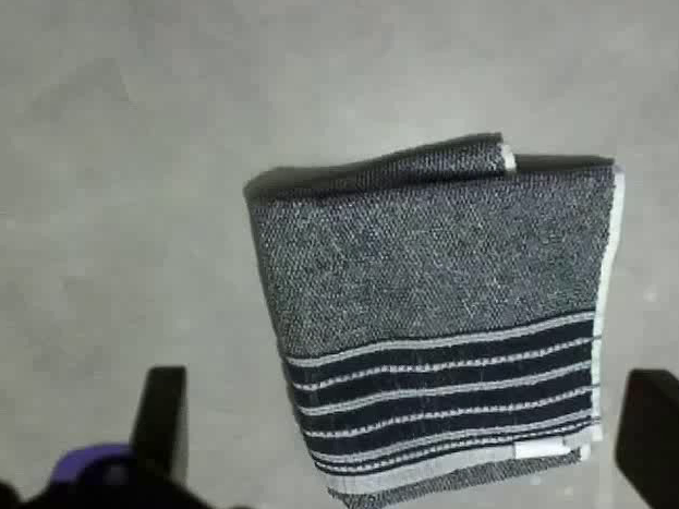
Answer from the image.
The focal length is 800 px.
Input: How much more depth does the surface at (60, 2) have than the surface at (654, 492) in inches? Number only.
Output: 13.7
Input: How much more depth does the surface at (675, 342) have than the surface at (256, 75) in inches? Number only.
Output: 3.7
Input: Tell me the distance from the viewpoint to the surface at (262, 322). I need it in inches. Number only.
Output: 23.2
